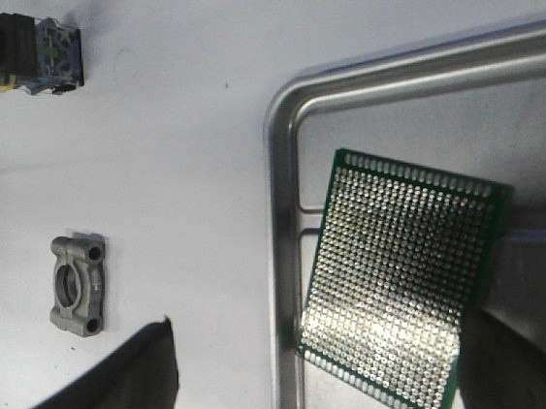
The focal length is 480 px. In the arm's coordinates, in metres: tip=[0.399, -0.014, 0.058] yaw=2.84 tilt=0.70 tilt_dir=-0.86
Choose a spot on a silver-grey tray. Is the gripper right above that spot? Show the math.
Silver-grey tray: at (516, 106)
Where the gripper would land: (404, 317)
Offset right in the picture ≈ 0.035 m
Offset up in the picture ≈ 0.062 m
Picture right, in the arm's axes = (cos(yaw), sin(yaw)) = (cos(2.84), sin(2.84)) = (-0.955, 0.297)
Picture up, in the arm's axes = (-sin(yaw), cos(yaw)) = (-0.297, -0.955)
Move = offset right · picture right + offset up · picture up = 0.035 · (-0.955, 0.297) + 0.062 · (-0.297, -0.955) = (-0.052, -0.049) m
New position = tip + move = (0.399, -0.014) + (-0.052, -0.049) = (0.347, -0.063) m
Length of the move = √((-0.052)² + (-0.049)²) = 0.071 m
Lined up (within 0.02 m)? 0.071 ≥ 0.02, so no
